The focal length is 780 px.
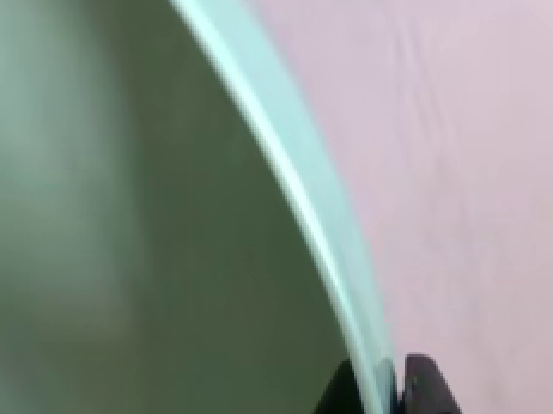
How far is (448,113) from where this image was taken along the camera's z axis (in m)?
0.640

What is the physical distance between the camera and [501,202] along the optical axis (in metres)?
0.685

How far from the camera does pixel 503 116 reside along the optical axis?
62.6 cm

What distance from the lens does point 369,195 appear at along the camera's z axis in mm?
728

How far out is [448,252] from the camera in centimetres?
74.4

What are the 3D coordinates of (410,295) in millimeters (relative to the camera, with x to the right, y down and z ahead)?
(140, 90, 798)

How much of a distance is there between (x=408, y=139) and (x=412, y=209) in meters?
0.080

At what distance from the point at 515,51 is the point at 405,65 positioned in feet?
0.297

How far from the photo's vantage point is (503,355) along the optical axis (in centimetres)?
81.4

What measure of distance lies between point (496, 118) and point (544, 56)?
0.233 ft

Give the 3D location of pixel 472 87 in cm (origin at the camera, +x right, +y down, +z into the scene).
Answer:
(16.1, -9.7, 61.6)

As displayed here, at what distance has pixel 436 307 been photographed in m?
0.797

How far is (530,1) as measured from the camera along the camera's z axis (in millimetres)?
551

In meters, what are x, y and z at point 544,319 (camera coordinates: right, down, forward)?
(0.269, 0.113, 0.762)

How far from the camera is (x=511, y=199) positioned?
68.0cm
